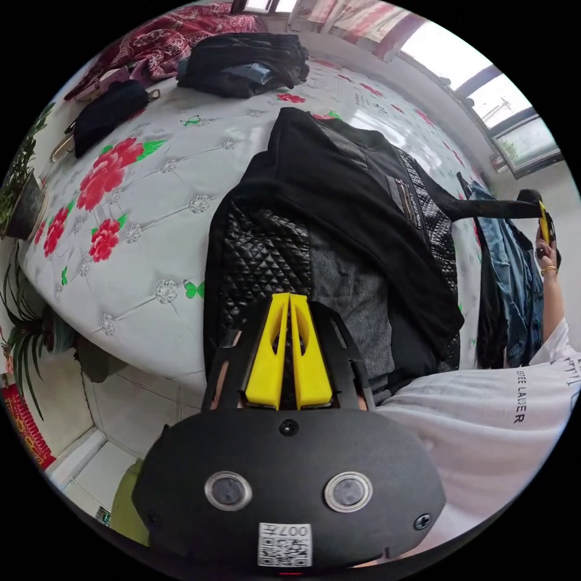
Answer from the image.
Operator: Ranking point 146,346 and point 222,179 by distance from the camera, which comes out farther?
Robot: Point 222,179
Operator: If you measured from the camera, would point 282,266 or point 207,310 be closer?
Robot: Point 207,310
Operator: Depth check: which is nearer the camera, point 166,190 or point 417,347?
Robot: Point 166,190
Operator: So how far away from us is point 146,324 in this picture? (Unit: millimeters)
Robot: Approximately 176 millimetres
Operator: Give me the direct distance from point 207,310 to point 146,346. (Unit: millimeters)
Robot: Approximately 110 millimetres
